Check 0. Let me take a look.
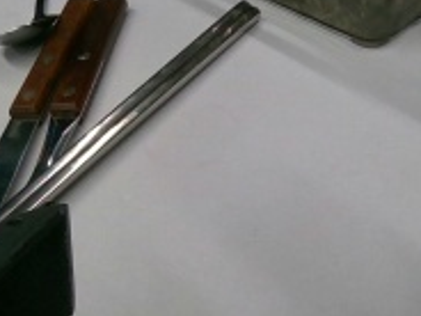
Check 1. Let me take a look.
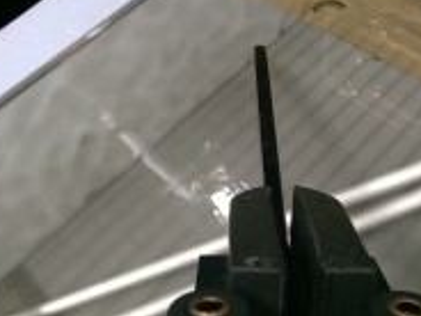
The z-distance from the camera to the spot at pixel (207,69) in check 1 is 0.252 metres.
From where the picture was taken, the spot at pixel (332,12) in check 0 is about 0.244 metres away.
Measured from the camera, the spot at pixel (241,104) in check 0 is 0.219 metres away.
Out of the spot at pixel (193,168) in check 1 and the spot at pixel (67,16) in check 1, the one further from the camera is the spot at pixel (67,16) in check 1.
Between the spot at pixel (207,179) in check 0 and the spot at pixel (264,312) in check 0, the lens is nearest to the spot at pixel (264,312) in check 0.
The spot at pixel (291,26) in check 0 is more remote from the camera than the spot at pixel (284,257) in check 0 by 0.098 metres.
